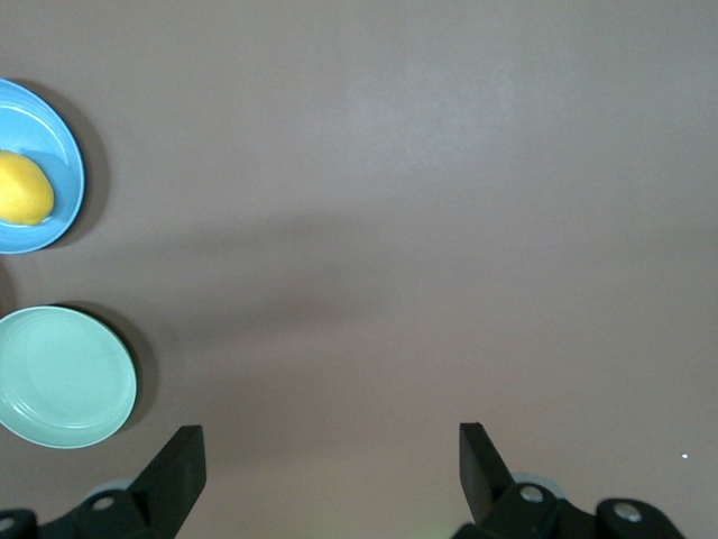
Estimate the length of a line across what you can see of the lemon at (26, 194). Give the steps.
True size: about 7.3 cm
Endpoints: (26, 158), (26, 224)
Size in the image = 224 - 158 = 66 px
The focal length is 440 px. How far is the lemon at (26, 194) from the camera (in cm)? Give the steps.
Distance = focal length * true size / size in the image = 440 * 7.3 / 66 = 48.7 cm
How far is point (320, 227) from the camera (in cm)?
54.3
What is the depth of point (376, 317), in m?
0.571
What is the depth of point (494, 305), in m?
0.572
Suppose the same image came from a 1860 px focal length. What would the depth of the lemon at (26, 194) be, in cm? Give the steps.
Distance = focal length * true size / size in the image = 1860 * 7.3 / 66 = 205.7 cm
